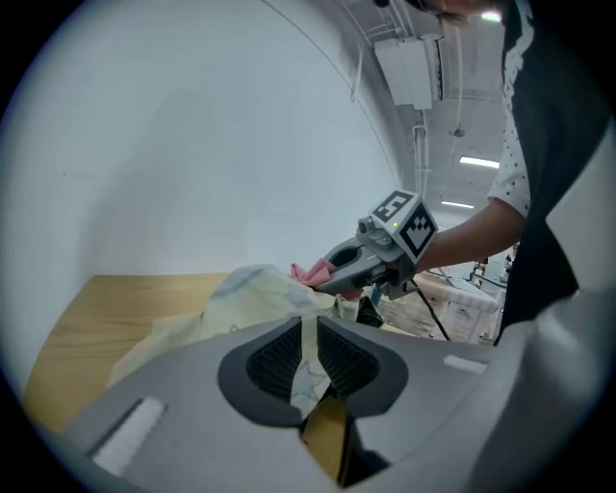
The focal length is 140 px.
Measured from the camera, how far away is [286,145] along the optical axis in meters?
0.55

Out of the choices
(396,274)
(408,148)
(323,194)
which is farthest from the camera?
(408,148)

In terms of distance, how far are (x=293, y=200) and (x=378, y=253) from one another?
21.15 inches

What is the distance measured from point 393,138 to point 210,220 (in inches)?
107.58

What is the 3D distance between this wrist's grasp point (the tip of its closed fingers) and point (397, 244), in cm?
12.0

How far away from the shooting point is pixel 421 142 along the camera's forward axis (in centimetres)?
169.8

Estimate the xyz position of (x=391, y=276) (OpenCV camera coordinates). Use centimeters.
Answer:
(12.3, 4.7, 19.5)

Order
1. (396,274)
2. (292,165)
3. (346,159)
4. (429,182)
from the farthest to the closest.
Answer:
1. (429,182)
2. (346,159)
3. (292,165)
4. (396,274)

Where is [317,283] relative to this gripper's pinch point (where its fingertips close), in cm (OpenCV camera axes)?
(0.5, 0.0, 8.5)

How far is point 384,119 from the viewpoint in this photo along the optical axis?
56.79 inches

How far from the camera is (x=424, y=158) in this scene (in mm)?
2019

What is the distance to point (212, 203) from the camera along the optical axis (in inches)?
15.81

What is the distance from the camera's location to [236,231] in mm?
481

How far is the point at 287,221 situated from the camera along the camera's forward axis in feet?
2.12

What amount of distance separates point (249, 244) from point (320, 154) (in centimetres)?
60.4

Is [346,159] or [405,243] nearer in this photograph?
[405,243]

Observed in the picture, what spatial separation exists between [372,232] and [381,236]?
18mm

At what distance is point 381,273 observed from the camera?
189mm

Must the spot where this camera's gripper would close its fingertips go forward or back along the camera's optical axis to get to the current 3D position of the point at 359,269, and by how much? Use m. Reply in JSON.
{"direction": "forward", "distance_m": 0.072}

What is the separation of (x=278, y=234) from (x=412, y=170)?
12.207ft

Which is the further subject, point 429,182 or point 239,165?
point 429,182

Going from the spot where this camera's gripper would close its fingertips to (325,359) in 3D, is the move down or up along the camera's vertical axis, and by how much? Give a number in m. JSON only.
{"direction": "down", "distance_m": 0.032}

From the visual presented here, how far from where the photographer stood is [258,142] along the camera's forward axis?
0.46m

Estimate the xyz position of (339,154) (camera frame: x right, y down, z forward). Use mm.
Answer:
(203, -587, 839)

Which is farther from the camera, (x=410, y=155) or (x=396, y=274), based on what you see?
(x=410, y=155)

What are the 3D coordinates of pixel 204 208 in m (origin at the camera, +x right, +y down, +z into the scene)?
(-0.319, -0.113, 0.386)

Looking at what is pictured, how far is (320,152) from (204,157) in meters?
0.58
